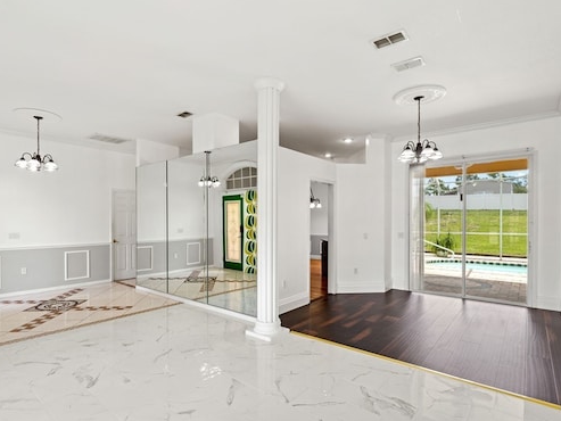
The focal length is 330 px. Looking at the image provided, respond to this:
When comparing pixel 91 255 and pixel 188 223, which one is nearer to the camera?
pixel 188 223

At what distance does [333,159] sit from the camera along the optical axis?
9164 mm

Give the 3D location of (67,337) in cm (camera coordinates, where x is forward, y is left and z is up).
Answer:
(372, 255, -152)

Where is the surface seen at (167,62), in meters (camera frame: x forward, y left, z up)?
(3.38, 1.18, 1.54)

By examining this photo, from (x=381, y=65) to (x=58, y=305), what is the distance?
5.78m

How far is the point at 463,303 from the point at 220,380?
4597 mm

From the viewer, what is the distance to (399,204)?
6633mm

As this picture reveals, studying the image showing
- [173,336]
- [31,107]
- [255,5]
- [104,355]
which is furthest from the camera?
[31,107]

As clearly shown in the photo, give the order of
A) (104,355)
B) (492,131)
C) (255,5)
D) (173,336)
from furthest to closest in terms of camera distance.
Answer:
(492,131)
(173,336)
(104,355)
(255,5)

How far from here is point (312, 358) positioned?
3.27 metres

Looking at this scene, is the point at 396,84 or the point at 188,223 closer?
the point at 396,84

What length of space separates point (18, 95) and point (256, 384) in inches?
181

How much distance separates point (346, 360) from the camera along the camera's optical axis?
325 centimetres

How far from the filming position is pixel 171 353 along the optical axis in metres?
3.34

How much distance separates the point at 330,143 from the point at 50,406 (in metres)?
6.32

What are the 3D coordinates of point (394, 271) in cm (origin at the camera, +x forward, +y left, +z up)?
(665, -226, -123)

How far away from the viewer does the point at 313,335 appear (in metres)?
3.94

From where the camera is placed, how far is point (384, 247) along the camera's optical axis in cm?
630

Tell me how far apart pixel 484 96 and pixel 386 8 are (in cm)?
267

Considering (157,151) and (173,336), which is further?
(157,151)

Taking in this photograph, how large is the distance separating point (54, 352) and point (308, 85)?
4155 mm

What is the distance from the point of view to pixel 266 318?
3.86 metres

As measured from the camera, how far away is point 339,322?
444 centimetres
